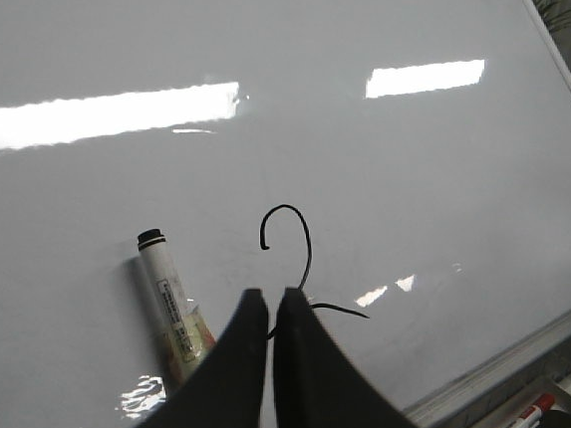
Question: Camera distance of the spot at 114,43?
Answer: The estimated depth of the spot at 114,43 from the camera is 31.7 cm.

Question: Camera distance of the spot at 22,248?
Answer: The estimated depth of the spot at 22,248 from the camera is 25.6 cm.

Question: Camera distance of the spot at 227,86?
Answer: The estimated depth of the spot at 227,86 from the camera is 35.2 cm.

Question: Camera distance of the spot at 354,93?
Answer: The estimated depth of the spot at 354,93 from the camera is 41.6 cm.

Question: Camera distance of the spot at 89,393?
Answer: The estimated depth of the spot at 89,393 from the camera is 25.2 cm.

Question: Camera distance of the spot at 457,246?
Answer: The estimated depth of the spot at 457,246 from the camera is 42.0 cm.

